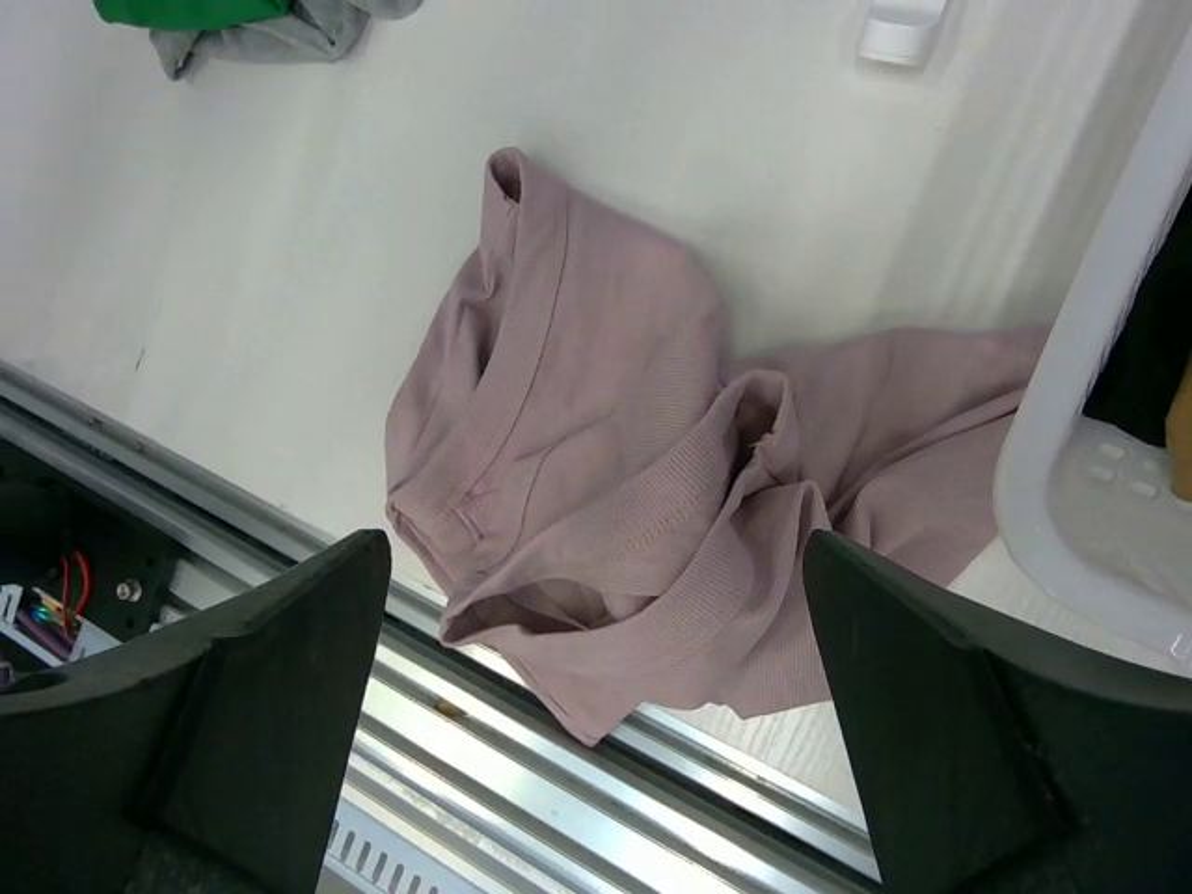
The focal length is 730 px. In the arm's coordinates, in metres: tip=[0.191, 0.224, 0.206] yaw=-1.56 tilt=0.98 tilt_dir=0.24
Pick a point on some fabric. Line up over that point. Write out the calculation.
Fabric: pixel (636, 492)
Spot straight below the gripper: (703, 530)
Gap right in the image ≈ -0.023 m
Gap up in the image ≈ 0.013 m
Image right, in the arm's axes = (cos(yaw), sin(yaw)) = (cos(-1.56), sin(-1.56)) = (0.011, -1.000)
Image up, in the arm's axes = (-sin(yaw), cos(yaw)) = (1.000, 0.011)
Move = gap right × image right + gap up × image up = -0.023 × (0.011, -1.000) + 0.013 × (1.000, 0.011) = (0.013, 0.023) m
Target = tip + move = (0.191, 0.224) + (0.013, 0.023) = (0.204, 0.247) m
Distance to move = √(0.013² + 0.023²) = 0.026 m
Already lined up (within 0.02 m)? 0.026 ≥ 0.02, so no
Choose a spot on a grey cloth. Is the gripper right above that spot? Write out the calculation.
Grey cloth: pixel (321, 28)
Spot straight below the gripper: (703, 530)
Gap right in the image ≈ -0.223 m
Gap up in the image ≈ 0.276 m
Image right, in the arm's axes = (cos(yaw), sin(yaw)) = (cos(-1.56), sin(-1.56)) = (0.011, -1.000)
Image up, in the arm's axes = (-sin(yaw), cos(yaw)) = (1.000, 0.011)
Move = gap right × image right + gap up × image up = -0.223 × (0.011, -1.000) + 0.276 × (1.000, 0.011) = (0.274, 0.226) m
Target = tip + move = (0.191, 0.224) + (0.274, 0.226) = (0.465, 0.450) m
Distance to move = √(0.274² + 0.226²) = 0.355 m
Lined up (within 0.02 m)? 0.355 ≥ 0.02, so no
